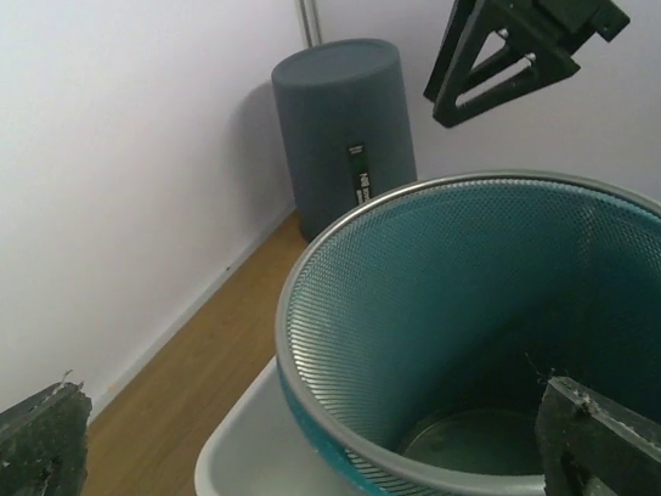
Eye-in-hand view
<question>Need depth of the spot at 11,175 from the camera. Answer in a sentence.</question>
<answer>Its depth is about 49.3 cm.</answer>
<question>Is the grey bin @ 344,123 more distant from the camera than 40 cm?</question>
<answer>Yes.</answer>
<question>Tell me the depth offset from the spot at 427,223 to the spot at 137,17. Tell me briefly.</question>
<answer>Just about 21.3 cm.</answer>
